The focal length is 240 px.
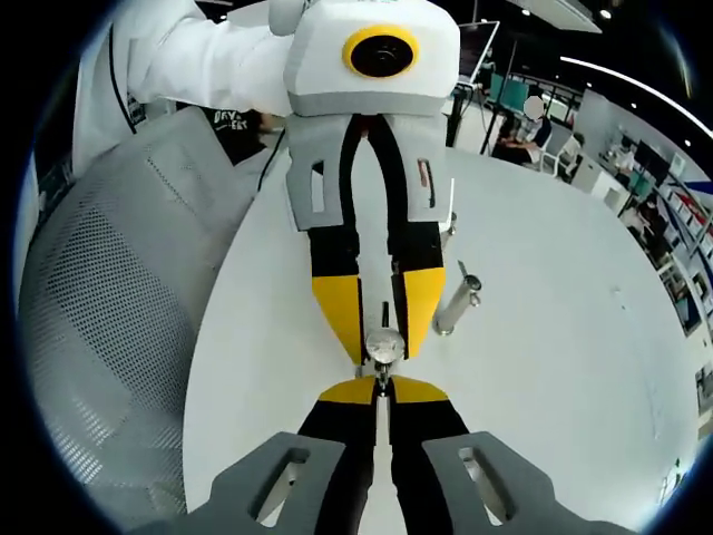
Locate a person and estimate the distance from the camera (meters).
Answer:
(514, 139), 1.649 meters

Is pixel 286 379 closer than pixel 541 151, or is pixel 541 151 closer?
pixel 286 379

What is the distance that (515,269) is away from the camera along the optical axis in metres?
0.246

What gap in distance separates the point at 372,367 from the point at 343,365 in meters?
0.021

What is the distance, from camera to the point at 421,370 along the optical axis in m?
0.165

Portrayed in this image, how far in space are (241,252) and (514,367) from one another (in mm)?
288

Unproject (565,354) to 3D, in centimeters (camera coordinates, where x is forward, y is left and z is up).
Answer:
(17.4, -20.4, -8.6)

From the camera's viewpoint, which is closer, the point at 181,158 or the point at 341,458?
the point at 341,458

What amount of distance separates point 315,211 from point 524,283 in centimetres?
24.4

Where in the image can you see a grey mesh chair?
(100, 289)

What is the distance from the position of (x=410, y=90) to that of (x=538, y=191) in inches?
20.87

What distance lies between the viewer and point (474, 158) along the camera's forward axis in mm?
481

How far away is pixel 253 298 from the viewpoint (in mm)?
192

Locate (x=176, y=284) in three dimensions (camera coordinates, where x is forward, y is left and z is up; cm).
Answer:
(18.1, 19.6, -1.2)

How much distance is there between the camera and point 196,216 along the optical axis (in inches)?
8.29

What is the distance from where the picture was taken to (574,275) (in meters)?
0.254

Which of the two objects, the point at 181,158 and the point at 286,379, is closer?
the point at 286,379

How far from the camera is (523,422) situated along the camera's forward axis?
0.133 metres

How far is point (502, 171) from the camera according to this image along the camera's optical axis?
0.465 metres
